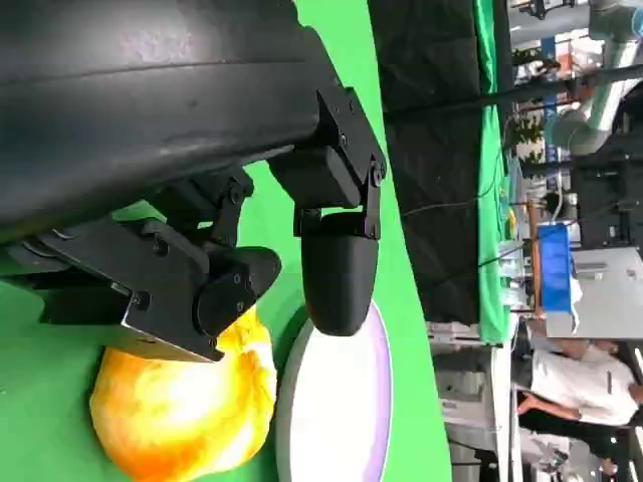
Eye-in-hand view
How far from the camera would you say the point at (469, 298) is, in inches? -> Looks like 42.4 in.
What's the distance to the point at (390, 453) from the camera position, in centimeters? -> About 46.4 cm.
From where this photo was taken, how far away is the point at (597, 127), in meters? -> It's 1.368 m away.
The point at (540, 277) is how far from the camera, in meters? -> Estimated at 1.087 m.
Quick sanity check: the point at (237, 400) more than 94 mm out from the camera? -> yes
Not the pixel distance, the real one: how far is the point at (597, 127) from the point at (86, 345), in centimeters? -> Somewhere around 165.8 cm.
